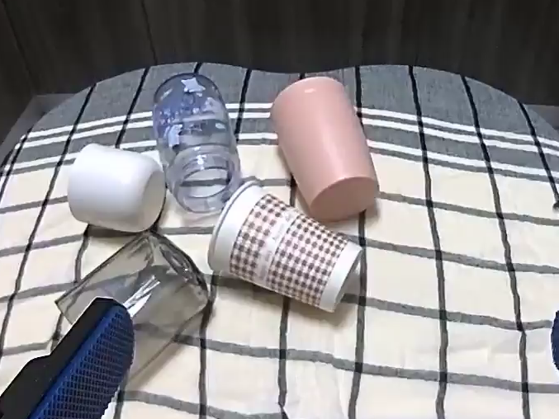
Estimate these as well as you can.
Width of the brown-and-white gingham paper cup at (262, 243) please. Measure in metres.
0.058 m.
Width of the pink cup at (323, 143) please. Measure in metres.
0.067 m.
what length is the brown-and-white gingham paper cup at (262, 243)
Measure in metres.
0.099 m.
